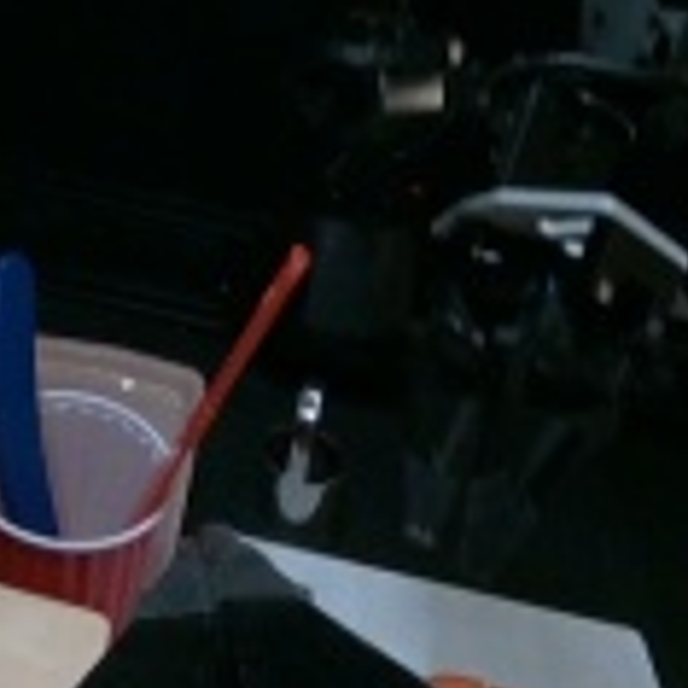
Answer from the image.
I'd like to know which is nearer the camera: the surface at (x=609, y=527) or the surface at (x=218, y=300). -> the surface at (x=609, y=527)
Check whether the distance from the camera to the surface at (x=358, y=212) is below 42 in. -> yes
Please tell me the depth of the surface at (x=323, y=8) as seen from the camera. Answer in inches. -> 34.5 in
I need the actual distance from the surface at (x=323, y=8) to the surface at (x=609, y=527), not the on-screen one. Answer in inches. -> 17.4 in
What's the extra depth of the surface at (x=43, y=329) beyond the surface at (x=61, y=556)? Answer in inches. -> 13.1 in
